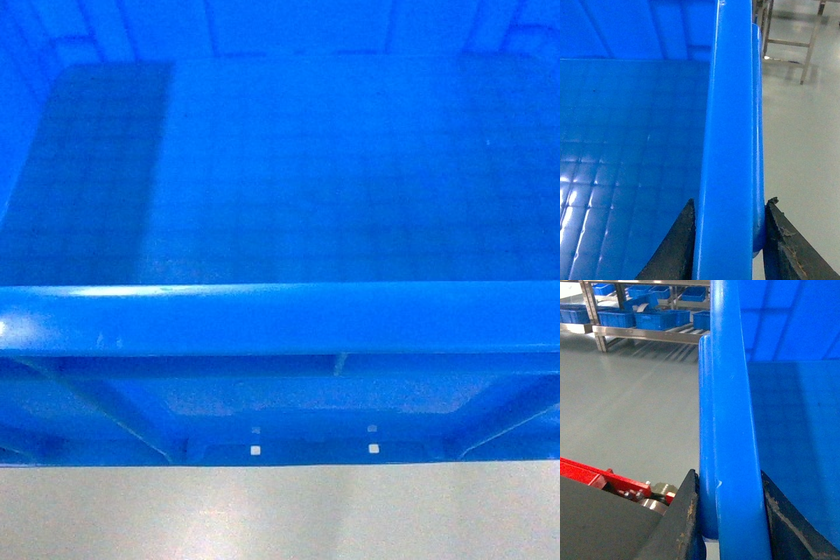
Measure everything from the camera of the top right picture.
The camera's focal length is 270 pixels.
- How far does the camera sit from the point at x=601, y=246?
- About 8.7 inches.
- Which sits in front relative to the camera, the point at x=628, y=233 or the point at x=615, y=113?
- The point at x=628, y=233.
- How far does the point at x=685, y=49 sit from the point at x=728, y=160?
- About 8.4 inches.
